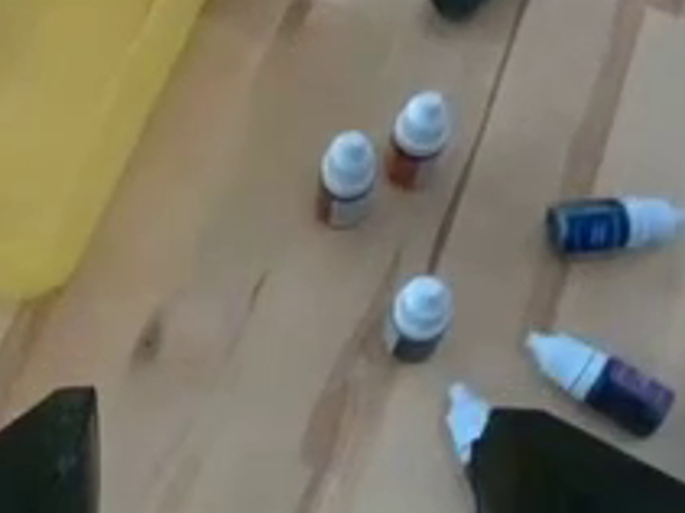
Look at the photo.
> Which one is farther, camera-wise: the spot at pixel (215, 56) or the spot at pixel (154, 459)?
the spot at pixel (215, 56)
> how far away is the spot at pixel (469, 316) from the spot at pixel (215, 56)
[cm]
around 13.8 centimeters
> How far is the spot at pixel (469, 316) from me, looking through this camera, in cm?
around 37.4 centimeters
